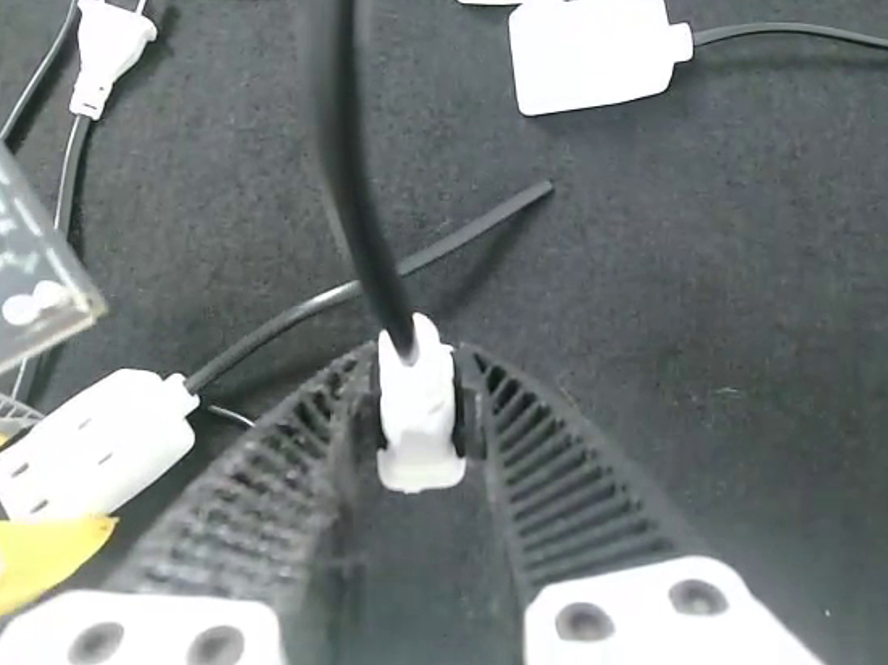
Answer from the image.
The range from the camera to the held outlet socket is 8 in.
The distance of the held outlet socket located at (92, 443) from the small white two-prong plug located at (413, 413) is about 5 in.
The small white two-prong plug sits 5 in from the camera.
